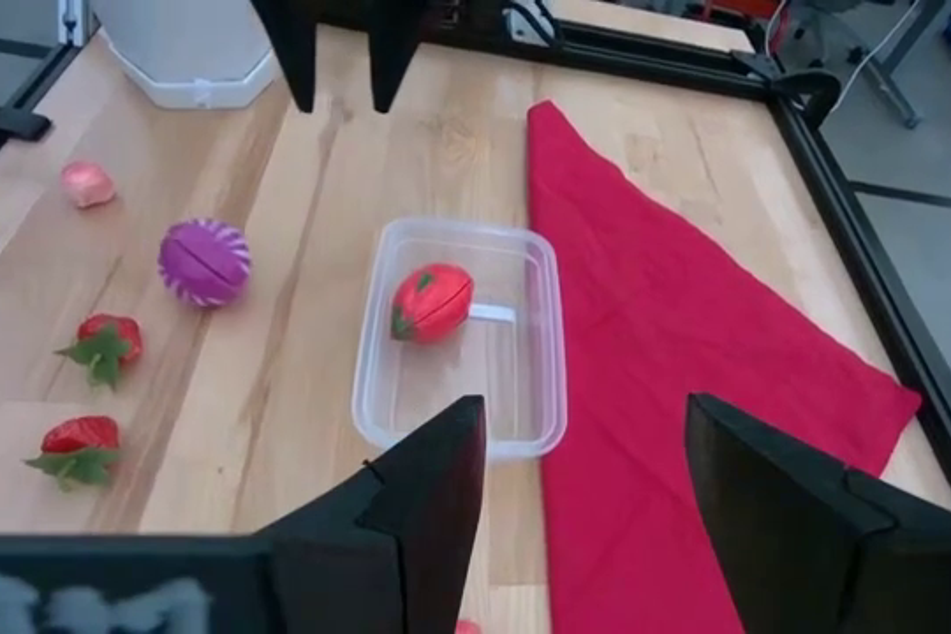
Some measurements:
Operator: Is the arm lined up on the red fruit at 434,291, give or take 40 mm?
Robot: no
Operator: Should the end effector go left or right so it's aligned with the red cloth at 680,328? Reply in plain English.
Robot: In the photo, the red cloth is found to the right of the gripper.
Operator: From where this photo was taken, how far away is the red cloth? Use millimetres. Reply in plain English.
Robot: The red cloth is at a depth of 454 mm.
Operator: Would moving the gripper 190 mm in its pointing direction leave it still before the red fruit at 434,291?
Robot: yes
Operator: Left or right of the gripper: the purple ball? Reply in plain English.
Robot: From the hand's current position, the purple ball is to the left.
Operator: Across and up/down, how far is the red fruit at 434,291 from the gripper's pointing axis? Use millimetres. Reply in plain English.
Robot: The alignment correction needed for the red fruit at 434,291 in the gripper's frame is 72 mm to the left and 56 mm down.
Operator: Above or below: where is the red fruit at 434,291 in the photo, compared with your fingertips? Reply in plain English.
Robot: The red fruit at 434,291 appears above the fingertips in the photo.
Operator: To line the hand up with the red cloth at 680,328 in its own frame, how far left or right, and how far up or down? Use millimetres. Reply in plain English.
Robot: The alignment correction needed for the red cloth at 680,328 in gripper coordinates is 110 mm to the right and 109 mm down.
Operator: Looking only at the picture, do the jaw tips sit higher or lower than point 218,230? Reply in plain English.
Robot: In the picture, the jaw tips appear lower than point 218,230.
